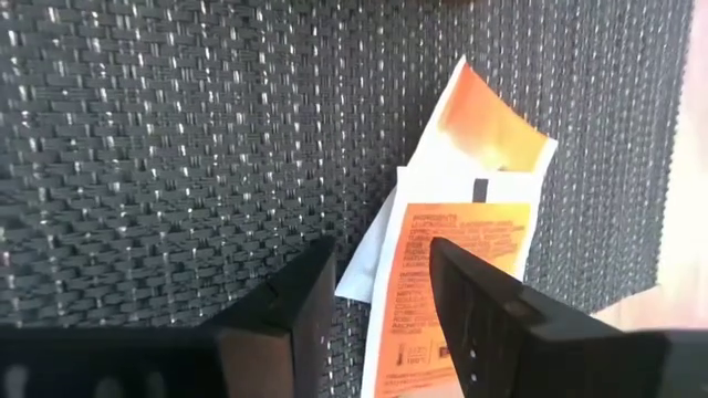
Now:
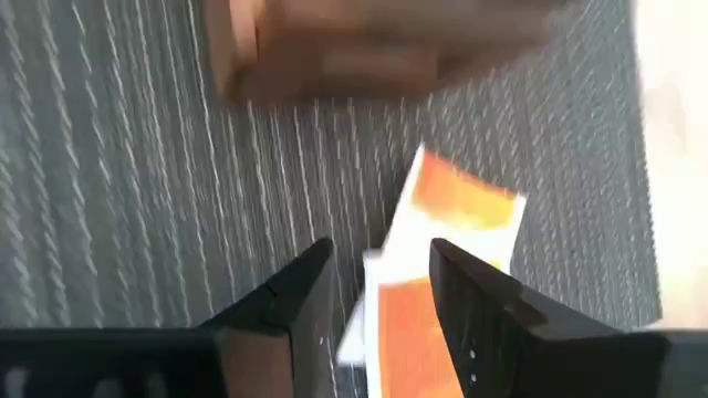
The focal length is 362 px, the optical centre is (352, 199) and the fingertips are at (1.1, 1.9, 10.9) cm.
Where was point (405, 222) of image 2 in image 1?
[431, 145]
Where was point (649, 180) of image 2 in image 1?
[675, 144]
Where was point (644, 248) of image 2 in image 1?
[654, 214]
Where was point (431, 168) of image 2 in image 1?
[468, 88]
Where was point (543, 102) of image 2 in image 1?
[592, 33]
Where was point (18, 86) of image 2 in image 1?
out of view
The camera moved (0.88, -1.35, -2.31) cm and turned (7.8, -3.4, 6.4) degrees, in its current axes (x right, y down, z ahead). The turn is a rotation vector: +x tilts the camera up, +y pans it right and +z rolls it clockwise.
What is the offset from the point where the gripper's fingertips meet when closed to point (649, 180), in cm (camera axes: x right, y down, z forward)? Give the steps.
In image 1: (675, 144)
Lens distortion: small
Corrected for the turn = (675, 144) rotated by (-7.8, 3.4, -6.4) degrees = (703, 154)
Shift in x = 703 - 649 = 54 px
Pixels from centre = 703 - 352 = 351 px
Depth = (focal length * move right - pixels from centre * move ahead) / shift = (362 * 0.88 - 351 * (-2.31)) / 54 = (318.56 - (-810.81)) / 54 = 1129.37 / 54 = 20.9 cm
Right of the camera: about 17.5 cm
Down from the camera: about -1.1 cm
Offset = (right, down, depth) - fingertips = (17.5, -1.1, 20.9) - (1.1, 1.9, 10.9) = (16.4, -3.0, 10.0) cm
Between the fingers? no
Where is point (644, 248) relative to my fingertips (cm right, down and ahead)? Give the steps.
In image 1: (654, 214)
Lens distortion: small
Corrected for the turn = (654, 214) rotated by (-7.8, 3.4, -6.4) degrees = (698, 229)
Shift in x = 698 - 644 = 54 px
Pixels from centre = 698 - 352 = 346 px
Depth = (focal length * move right - pixels from centre * move ahead) / shift = (362 * 0.88 - 346 * (-2.31)) / 54 = (318.56 - (-799.26)) / 54 = 1117.82 / 54 = 20.7 cm
Right of the camera: about 17.0 cm
Down from the camera: about 2.9 cm
Offset = (right, down, depth) - fingertips = (17.0, 2.9, 20.7) - (1.1, 1.9, 10.9) = (15.9, 1.0, 9.8) cm
Between the fingers? no
